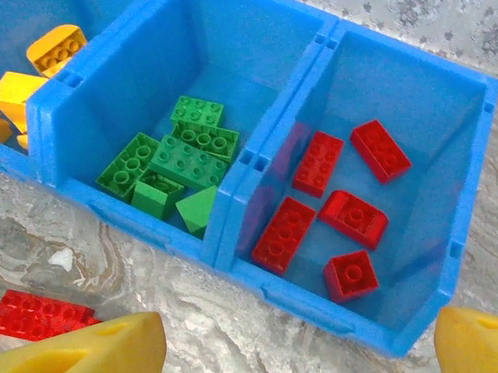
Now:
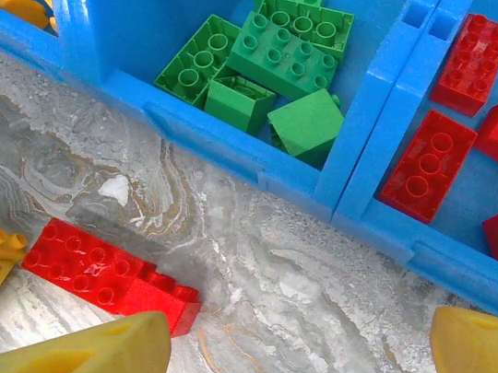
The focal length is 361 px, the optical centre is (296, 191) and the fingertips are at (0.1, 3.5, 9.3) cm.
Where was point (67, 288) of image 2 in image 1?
[26, 338]
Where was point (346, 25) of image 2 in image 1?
[234, 139]
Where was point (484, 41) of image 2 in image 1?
[324, 150]
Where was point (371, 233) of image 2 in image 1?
[236, 280]
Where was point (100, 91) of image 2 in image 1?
[56, 191]
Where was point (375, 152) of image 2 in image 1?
[229, 234]
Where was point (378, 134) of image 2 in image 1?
[228, 224]
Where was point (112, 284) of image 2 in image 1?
[61, 329]
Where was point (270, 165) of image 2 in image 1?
[173, 239]
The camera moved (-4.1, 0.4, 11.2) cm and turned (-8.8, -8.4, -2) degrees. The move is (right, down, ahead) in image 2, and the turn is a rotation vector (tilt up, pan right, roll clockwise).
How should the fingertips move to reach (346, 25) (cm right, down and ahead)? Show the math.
Match in image 1: (234, 139)
Lens distortion: small
Without the rotation = (234, 139) rotated by (8.8, 8.4, 2) degrees = (289, 80)
Disparity in x = 289 − 346 = -57 px
Pixels from centre = 289 − 296 = -7 px
Depth = (focal length × move right − pixels from centre × move ahead) / disparity = (361 × (-4.1) − (-7) × 11.2) / (-57) = (-1480.1 − (-78.4)) / (-57) = -1401.7 / (-57) = 24.6 cm
Right of the camera = (x − centre x) × depth / focal length = (346 − 296) × 24.6 / 361 = 3.4 cm
Down from the camera = (y − centre y) × depth / focal length = (25 − 191) × 24.6 / 361 = -11.3 cm
Offset = (right, down, depth) − fingertips = (3.4, -11.3, 24.6) − (0.1, 3.5, 9.3) = (3.3, -14.8, 15.3) cm
Between the fingers? no
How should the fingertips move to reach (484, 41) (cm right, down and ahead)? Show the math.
Match in image 1: (324, 150)
Lens distortion: small
Without the rotation = (324, 150) rotated by (8.8, 8.4, 2) degrees = (383, 93)
Disparity in x = 383 − 484 = -101 px
Pixels from centre = 383 − 296 = 87 px
Depth = (focal length × move right − pixels from centre × move ahead) / disparity = (361 × (-4.1) − 87 × 11.2) / (-101) = (-1480.1 − 974.4) / (-101) = -2454.5 / (-101) = 24.3 cm
Right of the camera ≈ 12.8 cm
Down from the camera ≈ -10.2 cm
Offset = (right, down, depth) − fingertips = (12.8, -10.2, 24.3) − (0.1, 3.5, 9.3) = (12.7, -13.7, 15.0) cm
Between the fingers? no
